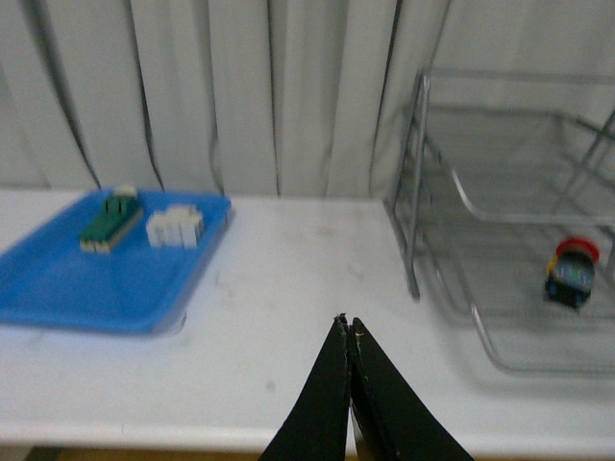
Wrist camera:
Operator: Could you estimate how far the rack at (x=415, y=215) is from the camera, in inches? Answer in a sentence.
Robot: The rack at (x=415, y=215) is at a depth of 20.3 inches.
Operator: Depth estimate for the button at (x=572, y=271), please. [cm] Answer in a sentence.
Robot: The estimated depth of the button at (x=572, y=271) from the camera is 34.7 centimeters.
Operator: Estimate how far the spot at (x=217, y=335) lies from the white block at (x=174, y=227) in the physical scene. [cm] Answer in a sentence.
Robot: distance from the white block at (x=174, y=227) to the spot at (x=217, y=335) is roughly 19.7 centimeters
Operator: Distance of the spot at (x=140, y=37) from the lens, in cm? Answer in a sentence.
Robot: The spot at (x=140, y=37) has a depth from the camera of 55.9 centimeters.
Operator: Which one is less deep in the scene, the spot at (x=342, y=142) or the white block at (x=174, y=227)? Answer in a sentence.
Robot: In the comparison between the spot at (x=342, y=142) and the white block at (x=174, y=227), the closer to the camera is the white block at (x=174, y=227).
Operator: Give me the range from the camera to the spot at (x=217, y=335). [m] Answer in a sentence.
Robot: In camera coordinates, the spot at (x=217, y=335) has a depth of 0.435 meters.
